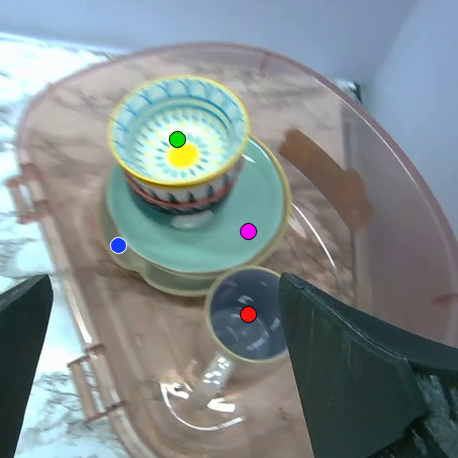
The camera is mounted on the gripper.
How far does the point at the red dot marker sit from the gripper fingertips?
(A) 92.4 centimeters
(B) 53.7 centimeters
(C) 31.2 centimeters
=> C
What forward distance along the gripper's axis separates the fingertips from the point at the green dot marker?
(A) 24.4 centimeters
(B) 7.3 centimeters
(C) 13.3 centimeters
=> A
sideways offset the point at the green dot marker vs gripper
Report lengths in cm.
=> 0.6 centimeters right
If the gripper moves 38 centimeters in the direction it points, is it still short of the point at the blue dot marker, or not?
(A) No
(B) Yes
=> A
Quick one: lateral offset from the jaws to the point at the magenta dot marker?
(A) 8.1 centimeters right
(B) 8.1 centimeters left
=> A
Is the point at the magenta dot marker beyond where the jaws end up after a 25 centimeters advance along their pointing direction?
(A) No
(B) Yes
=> A
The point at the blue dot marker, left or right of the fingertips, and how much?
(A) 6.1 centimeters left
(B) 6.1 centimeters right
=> A
